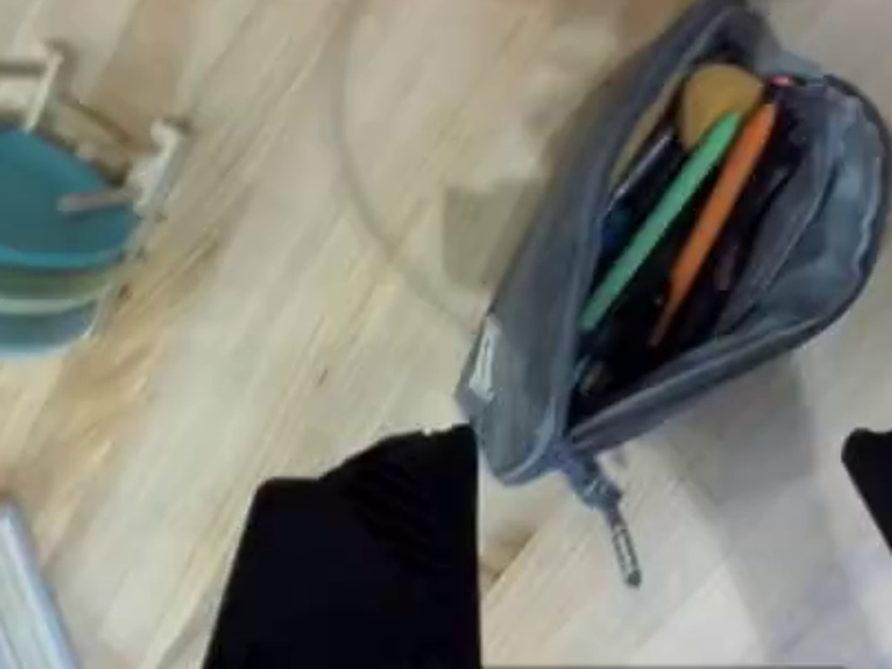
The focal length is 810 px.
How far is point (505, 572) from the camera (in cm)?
46.2
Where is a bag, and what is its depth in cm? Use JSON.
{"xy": [813, 246], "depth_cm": 33.1}
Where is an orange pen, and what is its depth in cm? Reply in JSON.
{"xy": [744, 156], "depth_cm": 33.4}
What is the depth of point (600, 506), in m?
0.350
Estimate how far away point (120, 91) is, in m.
0.407
